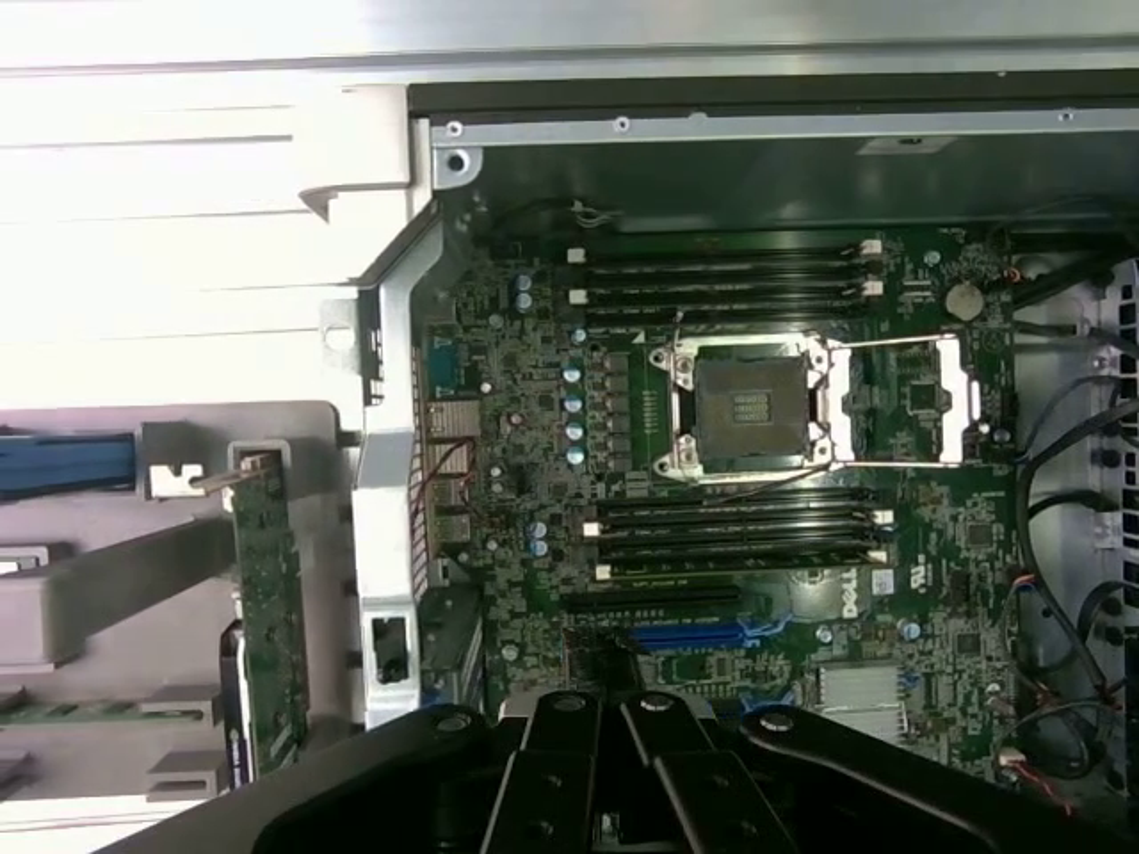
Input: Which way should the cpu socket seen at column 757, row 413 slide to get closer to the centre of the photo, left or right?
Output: Left
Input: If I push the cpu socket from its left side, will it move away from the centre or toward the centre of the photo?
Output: Away from the centre
